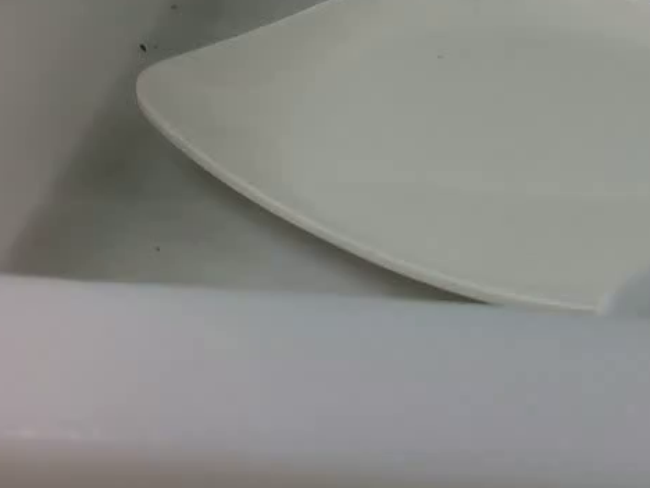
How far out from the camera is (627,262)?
0.404m

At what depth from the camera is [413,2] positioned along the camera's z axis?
550 mm

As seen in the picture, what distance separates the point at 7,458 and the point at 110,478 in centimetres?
1.3

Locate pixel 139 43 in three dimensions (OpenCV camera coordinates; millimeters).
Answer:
(-81, -88, 561)

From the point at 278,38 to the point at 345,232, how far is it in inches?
5.29

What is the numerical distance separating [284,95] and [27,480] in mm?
342

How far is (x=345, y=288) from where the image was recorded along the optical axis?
0.411m

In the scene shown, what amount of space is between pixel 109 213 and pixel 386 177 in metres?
0.099

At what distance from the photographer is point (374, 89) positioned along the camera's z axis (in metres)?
0.500

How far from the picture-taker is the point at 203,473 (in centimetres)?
15.7

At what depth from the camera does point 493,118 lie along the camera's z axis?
0.483m

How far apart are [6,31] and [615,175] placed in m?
0.219

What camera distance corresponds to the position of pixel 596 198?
0.437 metres

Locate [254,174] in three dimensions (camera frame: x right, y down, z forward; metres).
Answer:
(-0.024, -0.024, 0.442)

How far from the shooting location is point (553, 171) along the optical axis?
452 mm

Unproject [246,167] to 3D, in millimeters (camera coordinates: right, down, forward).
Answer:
(-27, -27, 446)

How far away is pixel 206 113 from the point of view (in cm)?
47.0
